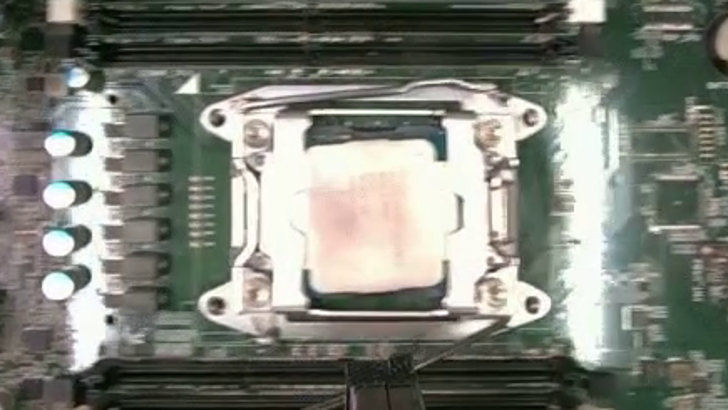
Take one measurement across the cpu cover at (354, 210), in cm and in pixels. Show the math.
Physical size: about 8.3 cm
Endpoints: (231, 210), (516, 210)
Size in pixels = 516 - 231 = 285 px
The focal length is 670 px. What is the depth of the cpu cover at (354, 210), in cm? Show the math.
Distance from the camera = focal length * physical size / size in pixels = 670 * 8.3 / 285 = 19.5 cm
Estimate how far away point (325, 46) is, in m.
0.200
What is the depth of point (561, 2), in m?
0.192
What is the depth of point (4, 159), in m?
0.199
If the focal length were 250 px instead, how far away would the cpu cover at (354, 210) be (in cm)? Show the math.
Distance from the camera = focal length * physical size / size in pixels = 250 * 8.3 / 285 = 7.3 cm
